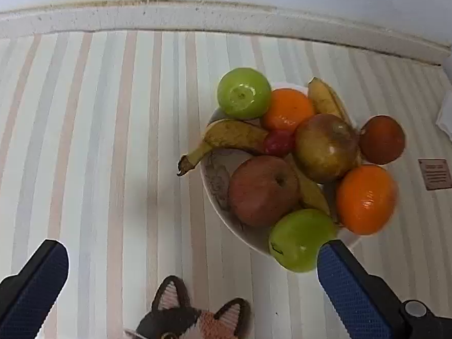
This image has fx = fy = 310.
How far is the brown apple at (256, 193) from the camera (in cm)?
26.0
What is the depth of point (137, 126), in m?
0.342
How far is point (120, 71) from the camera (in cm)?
37.5
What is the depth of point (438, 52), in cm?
44.1
